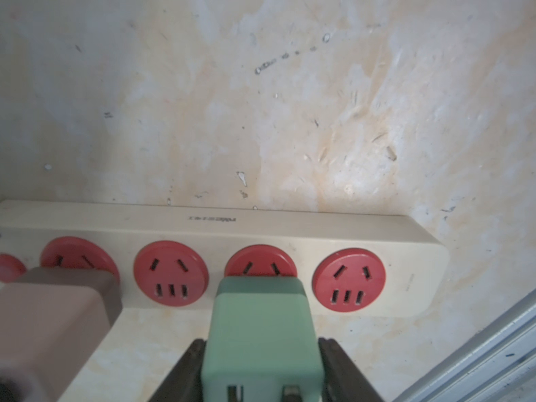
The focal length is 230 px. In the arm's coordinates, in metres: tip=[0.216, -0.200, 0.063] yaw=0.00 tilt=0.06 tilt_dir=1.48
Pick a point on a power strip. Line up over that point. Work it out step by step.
Power strip: at (277, 226)
Where the gripper would land: (257, 263)
Gap right in the image ≈ 0.010 m
Gap up in the image ≈ 0.035 m
Image right, in the arm's axes = (cos(yaw), sin(yaw)) = (cos(0.00), sin(0.00)) = (1.000, 0.000)
Image up, in the arm's axes = (-sin(yaw), cos(yaw)) = (0.000, 1.000)
Move = gap right × image right + gap up × image up = 0.010 × (1.000, 0.000) + 0.035 × (0.000, 1.000) = (0.010, 0.035) m
Goal = tip + move = (0.216, -0.200) + (0.010, 0.035) = (0.226, -0.165) m
Length of the move = √(0.010² + 0.035²) = 0.036 m
Already lined up (within 0.02 m)? 0.036 ≥ 0.02, so no
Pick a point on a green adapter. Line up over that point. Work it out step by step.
Green adapter: at (262, 328)
Where the gripper would land: (257, 263)
Gap right in the image ≈ 0.002 m
Gap up in the image ≈ 0.015 m (measured in the arm's xy plane; from this camera angle, the point appears below the landing spot)
Image right, in the arm's axes = (cos(yaw), sin(yaw)) = (cos(0.00), sin(0.00)) = (1.000, 0.000)
Image up, in the arm's axes = (-sin(yaw), cos(yaw)) = (0.000, 1.000)
Move = gap right × image right + gap up × image up = 0.002 × (1.000, 0.000) + 0.015 × (0.000, 1.000) = (0.002, 0.015) m
Goal = tip + move = (0.216, -0.200) + (0.002, 0.015) = (0.218, -0.185) m
Length of the move = √(0.002² + 0.015²) = 0.015 m
Already lined up (within 0.02 m)? 0.015 < 0.02, so yes
